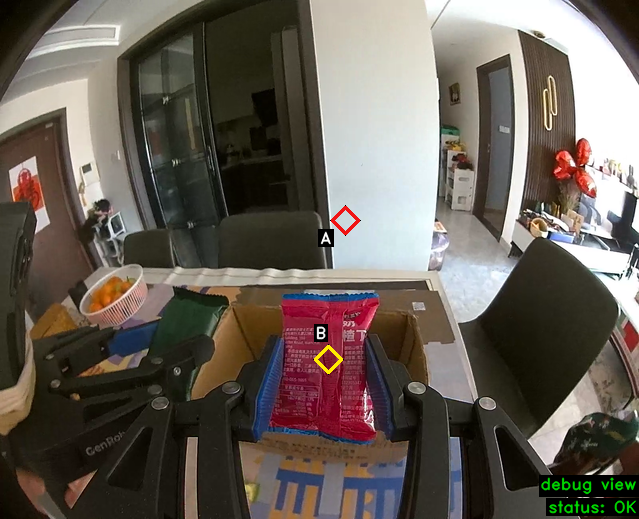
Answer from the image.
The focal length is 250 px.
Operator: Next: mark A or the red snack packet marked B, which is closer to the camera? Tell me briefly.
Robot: The red snack packet marked B is in front.
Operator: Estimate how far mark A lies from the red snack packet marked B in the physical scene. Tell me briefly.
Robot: roughly 129.6 centimeters
